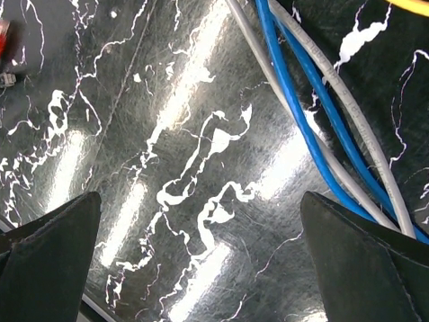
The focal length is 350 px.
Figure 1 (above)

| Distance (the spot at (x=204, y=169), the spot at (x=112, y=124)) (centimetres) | 9 |
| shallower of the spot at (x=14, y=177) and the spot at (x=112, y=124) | spot at (x=112, y=124) |
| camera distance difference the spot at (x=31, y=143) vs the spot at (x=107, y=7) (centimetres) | 9 |
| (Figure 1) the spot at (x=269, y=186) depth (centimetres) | 25 |
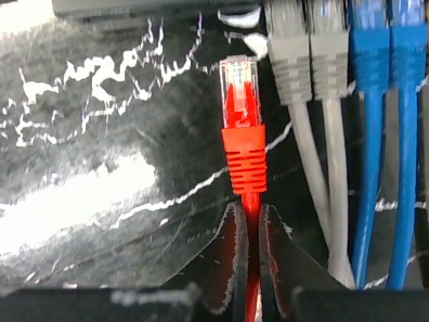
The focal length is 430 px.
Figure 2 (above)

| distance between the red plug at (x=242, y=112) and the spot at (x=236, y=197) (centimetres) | 4 |
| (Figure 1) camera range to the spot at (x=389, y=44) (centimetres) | 19 |
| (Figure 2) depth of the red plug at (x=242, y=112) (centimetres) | 13 |
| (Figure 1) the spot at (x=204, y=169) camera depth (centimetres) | 27 |
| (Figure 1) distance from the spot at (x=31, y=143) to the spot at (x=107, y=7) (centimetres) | 17 |
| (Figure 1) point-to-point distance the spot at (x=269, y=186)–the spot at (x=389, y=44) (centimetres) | 12 |
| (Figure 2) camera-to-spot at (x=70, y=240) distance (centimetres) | 17 |
